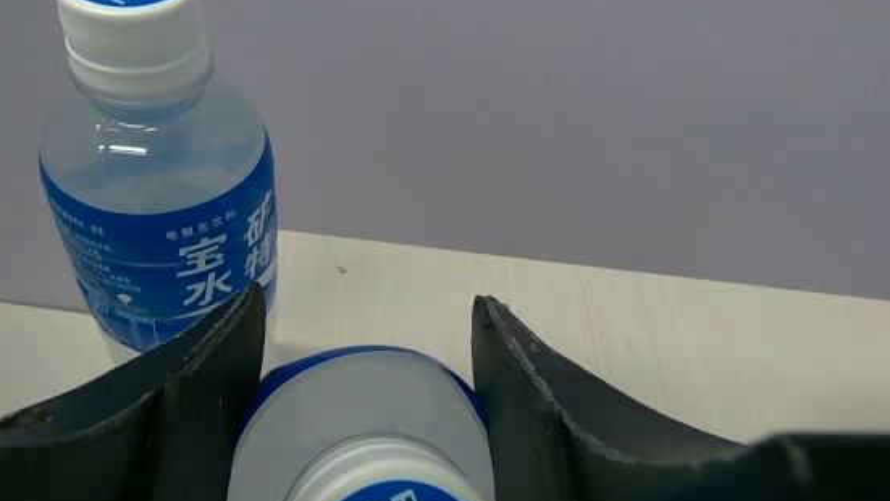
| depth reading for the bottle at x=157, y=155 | 15.4 cm. |
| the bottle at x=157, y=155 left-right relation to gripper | Left. |
